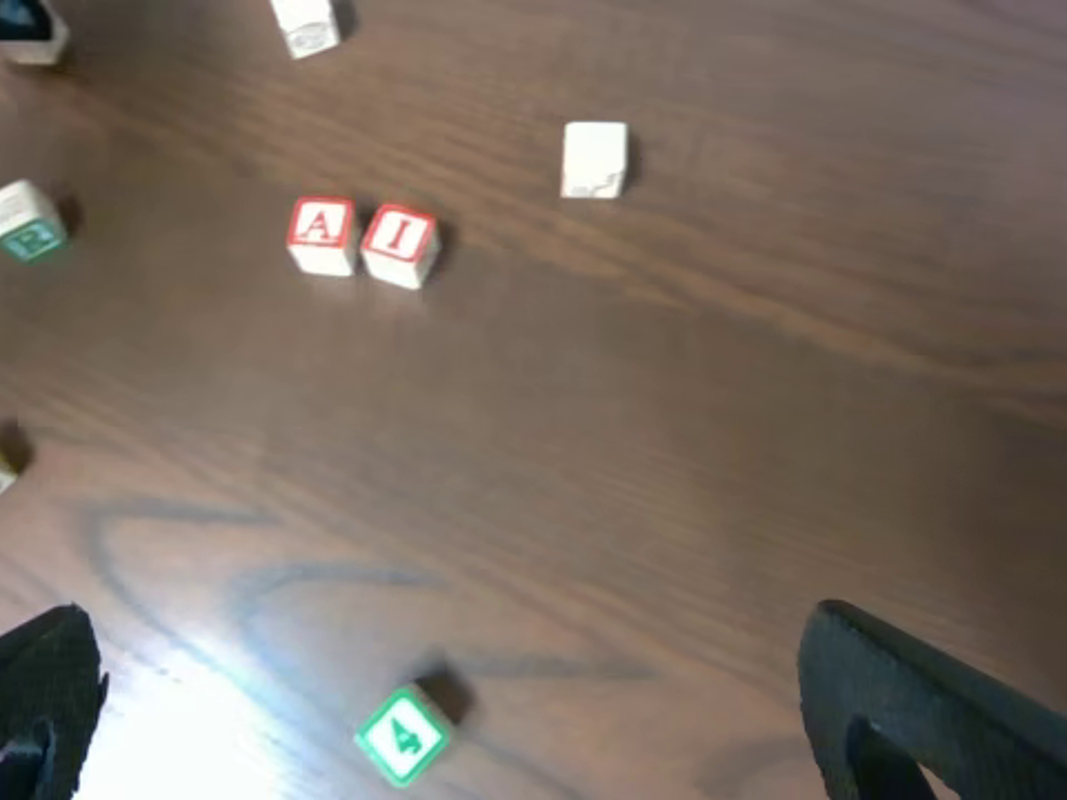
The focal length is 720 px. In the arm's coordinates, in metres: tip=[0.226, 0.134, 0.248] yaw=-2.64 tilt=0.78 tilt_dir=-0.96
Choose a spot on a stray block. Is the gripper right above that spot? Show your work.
Stray block: at (403, 236)
Spot straight below the gripper: (496, 661)
Gap right in the image ≈ -0.044 m
Gap up in the image ≈ 0.207 m
Image right, in the arm's axes = (cos(yaw), sin(yaw)) = (cos(-2.64), sin(-2.64)) = (-0.877, -0.481)
Image up, in the arm's axes = (-sin(yaw), cos(yaw)) = (0.481, -0.877)
Move = gap right · image right + gap up · image up = -0.044 · (-0.877, -0.481) + 0.207 · (0.481, -0.877) = (0.138, -0.160) m
New position = tip + move = (0.226, 0.134) + (0.138, -0.160) = (0.364, -0.026) m
Length of the move = √(0.138² + (-0.160)²) = 0.211 m
Lined up (within 0.02 m)? 0.211 ≥ 0.02, so no
